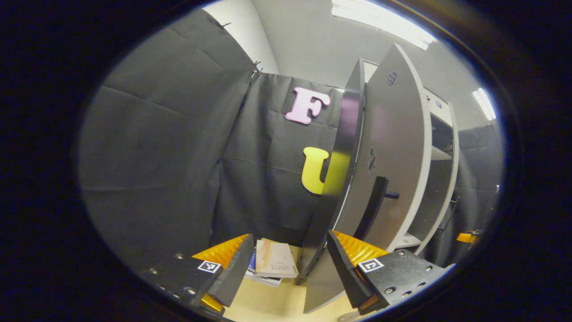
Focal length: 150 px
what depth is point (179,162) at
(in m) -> 0.538 m.
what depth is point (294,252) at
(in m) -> 0.678 m.
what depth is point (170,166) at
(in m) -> 0.491 m.
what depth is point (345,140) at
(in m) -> 0.451 m.
